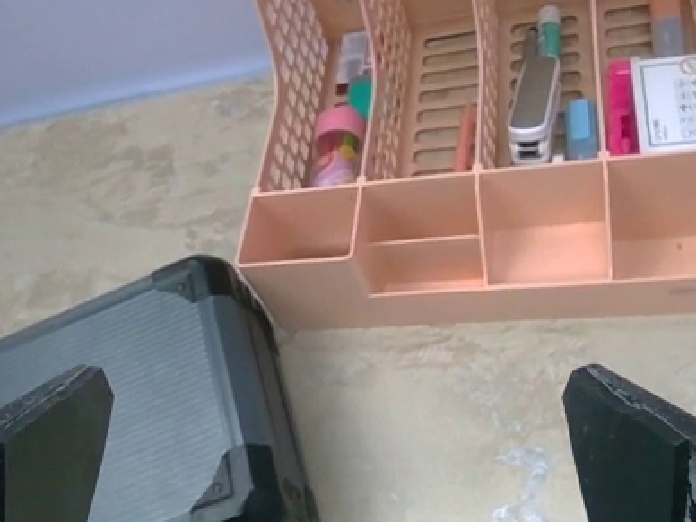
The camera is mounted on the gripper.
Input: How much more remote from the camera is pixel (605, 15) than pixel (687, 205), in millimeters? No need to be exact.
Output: 172 mm
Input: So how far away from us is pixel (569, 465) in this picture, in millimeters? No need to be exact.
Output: 474 mm
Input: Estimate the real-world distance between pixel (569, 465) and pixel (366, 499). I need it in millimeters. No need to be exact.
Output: 130 mm
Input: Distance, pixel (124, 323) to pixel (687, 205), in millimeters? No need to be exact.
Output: 377 mm
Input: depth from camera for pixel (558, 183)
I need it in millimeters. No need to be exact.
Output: 506 mm
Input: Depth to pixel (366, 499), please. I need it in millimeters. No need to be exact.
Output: 499 mm
